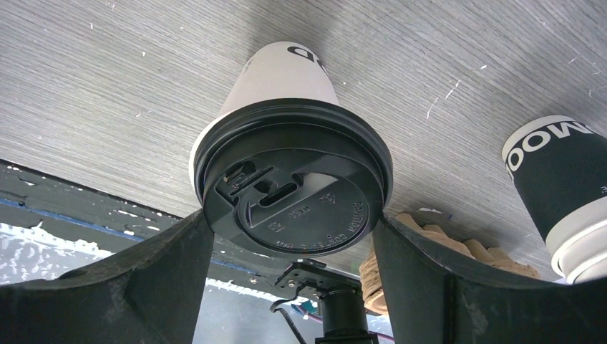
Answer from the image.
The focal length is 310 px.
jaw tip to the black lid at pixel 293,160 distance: 4 centimeters
